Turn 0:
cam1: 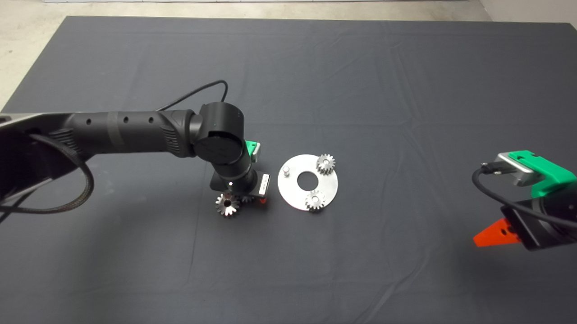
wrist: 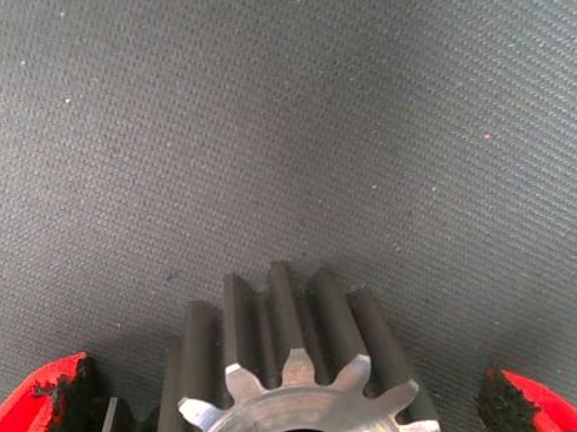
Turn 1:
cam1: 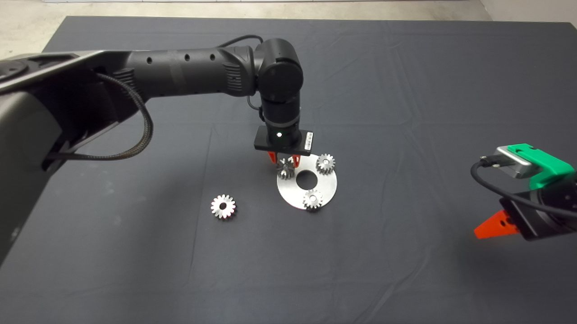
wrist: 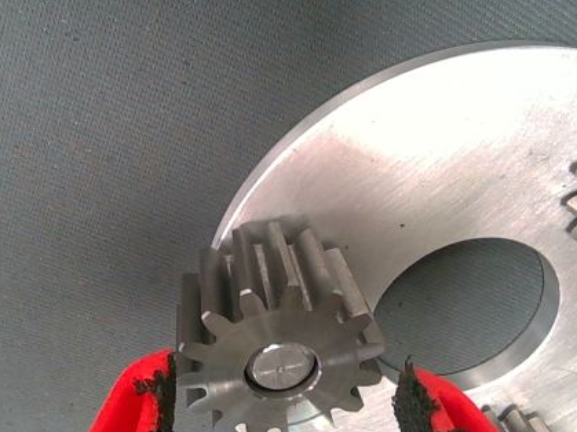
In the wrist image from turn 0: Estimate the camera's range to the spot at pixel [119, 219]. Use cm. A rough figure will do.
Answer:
8
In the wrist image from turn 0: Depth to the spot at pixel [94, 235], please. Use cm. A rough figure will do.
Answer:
8
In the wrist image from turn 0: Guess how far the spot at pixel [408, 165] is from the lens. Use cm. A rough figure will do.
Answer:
9
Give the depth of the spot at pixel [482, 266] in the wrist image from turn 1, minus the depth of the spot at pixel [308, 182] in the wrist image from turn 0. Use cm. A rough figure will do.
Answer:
6
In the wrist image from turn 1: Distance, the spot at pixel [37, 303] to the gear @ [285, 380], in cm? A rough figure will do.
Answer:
7
